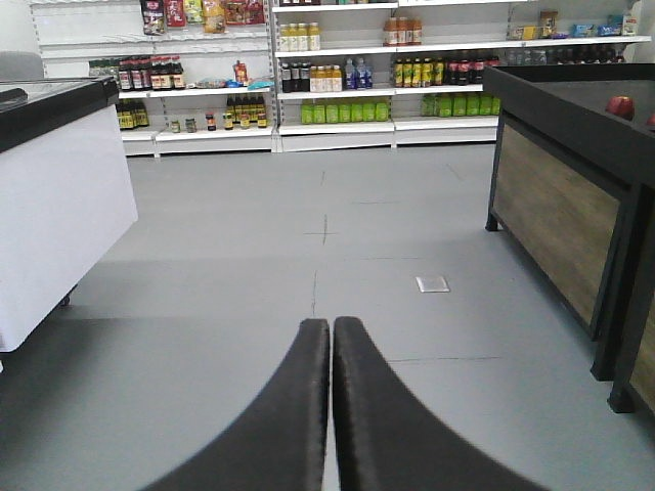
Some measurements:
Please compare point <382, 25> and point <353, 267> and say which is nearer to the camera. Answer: Point <353, 267>
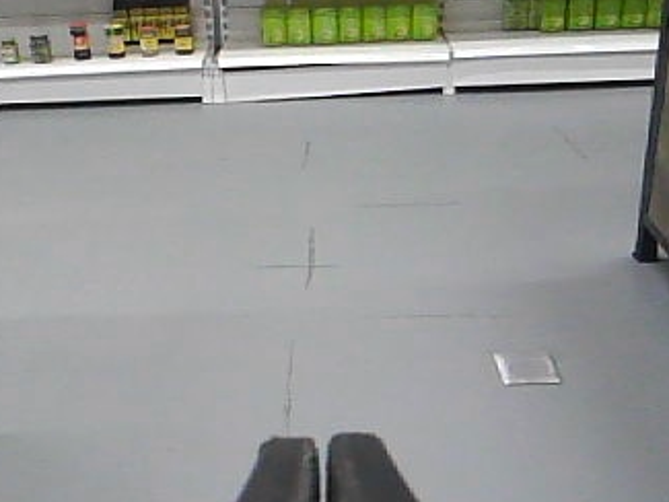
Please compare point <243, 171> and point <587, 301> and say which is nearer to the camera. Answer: Point <587, 301>
